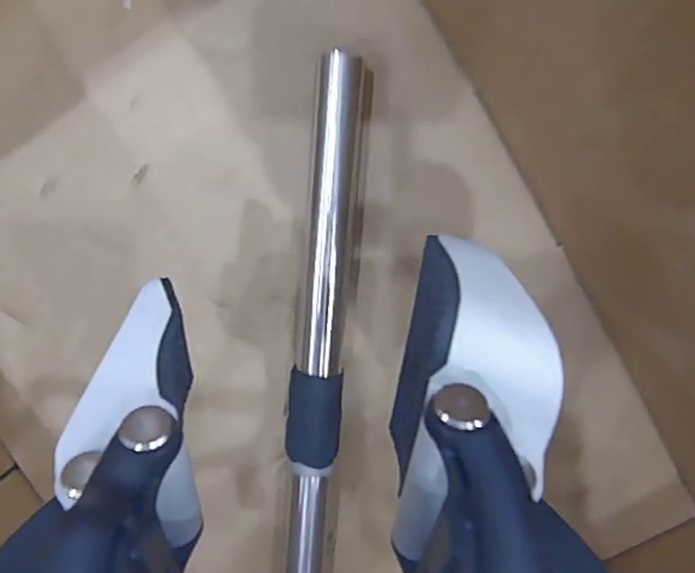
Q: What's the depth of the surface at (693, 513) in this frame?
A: Maybe 0.211 m.
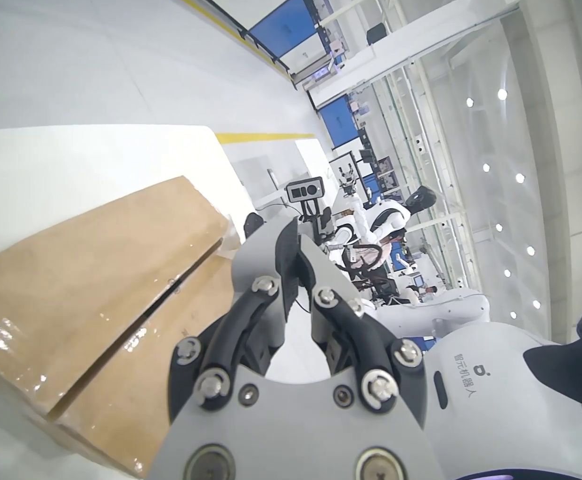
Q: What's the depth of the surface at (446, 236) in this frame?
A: Maybe 5.811 m.
